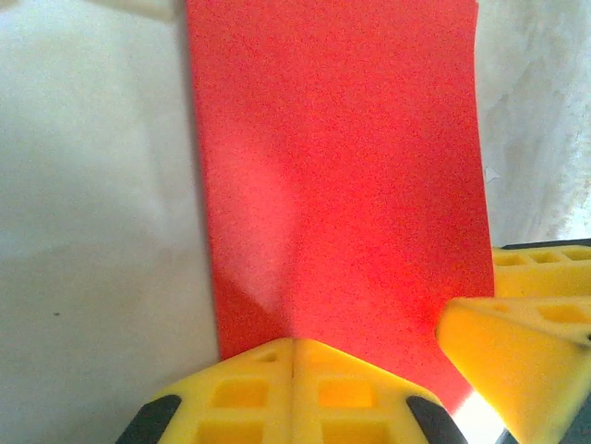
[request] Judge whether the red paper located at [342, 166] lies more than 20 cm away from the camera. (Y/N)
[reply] N
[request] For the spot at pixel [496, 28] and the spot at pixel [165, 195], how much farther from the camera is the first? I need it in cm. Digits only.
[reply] 5.9
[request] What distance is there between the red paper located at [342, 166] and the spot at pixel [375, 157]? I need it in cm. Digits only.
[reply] 1.2
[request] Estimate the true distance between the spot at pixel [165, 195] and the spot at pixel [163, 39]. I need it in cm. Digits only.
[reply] 2.5
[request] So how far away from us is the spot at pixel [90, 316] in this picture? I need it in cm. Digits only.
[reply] 6.0
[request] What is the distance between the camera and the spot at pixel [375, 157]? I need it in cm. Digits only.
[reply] 9.4
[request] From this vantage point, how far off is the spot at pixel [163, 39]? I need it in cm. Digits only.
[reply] 5.7
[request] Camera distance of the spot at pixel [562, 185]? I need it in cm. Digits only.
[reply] 22.0
